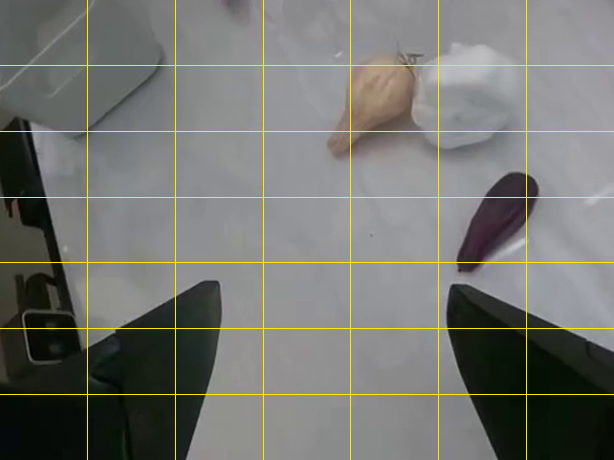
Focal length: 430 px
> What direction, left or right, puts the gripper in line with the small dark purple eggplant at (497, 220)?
right
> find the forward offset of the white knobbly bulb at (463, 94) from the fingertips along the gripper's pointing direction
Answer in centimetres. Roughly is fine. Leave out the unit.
13
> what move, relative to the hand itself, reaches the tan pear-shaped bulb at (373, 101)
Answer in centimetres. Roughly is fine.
right: 3, up: 3, forward: 17
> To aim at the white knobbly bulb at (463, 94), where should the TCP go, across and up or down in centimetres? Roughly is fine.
right: 7, up: 4
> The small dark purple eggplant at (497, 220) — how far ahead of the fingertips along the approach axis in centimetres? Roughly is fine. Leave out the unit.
11
